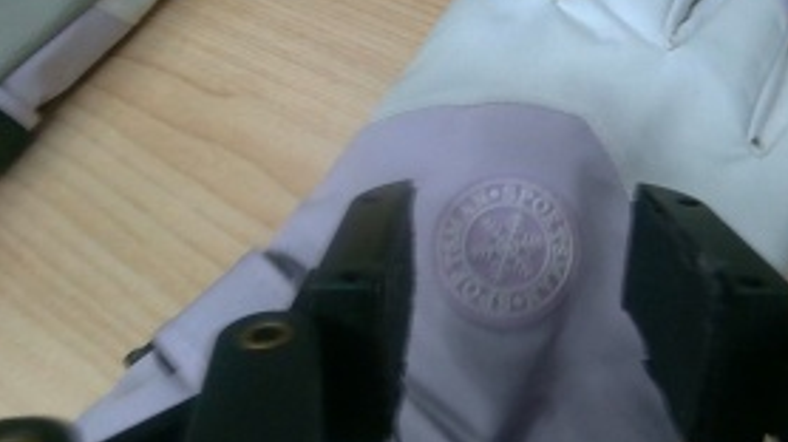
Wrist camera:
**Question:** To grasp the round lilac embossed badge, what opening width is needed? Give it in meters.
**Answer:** 0.024

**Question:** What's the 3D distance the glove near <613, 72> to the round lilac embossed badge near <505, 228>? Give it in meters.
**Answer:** 0.047

